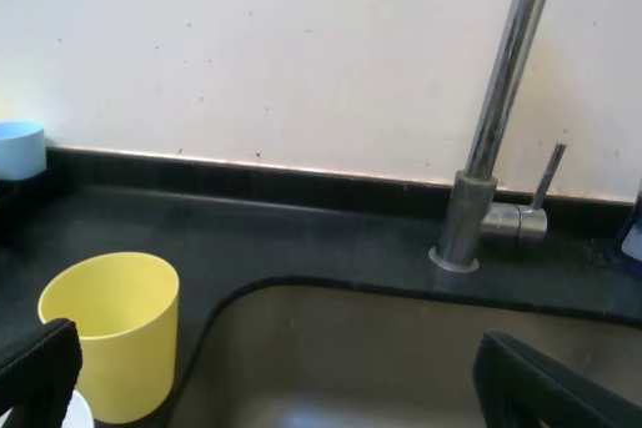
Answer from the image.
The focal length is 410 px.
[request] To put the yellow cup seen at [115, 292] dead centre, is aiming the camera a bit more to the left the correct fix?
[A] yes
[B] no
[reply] [A] yes
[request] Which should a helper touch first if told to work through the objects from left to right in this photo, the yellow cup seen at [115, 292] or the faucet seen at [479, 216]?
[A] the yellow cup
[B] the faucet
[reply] [A] the yellow cup
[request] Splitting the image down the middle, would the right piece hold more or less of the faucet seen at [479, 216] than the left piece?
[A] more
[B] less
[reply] [A] more
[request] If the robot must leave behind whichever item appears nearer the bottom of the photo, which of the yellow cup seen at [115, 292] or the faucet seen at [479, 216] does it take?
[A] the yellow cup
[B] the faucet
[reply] [B] the faucet
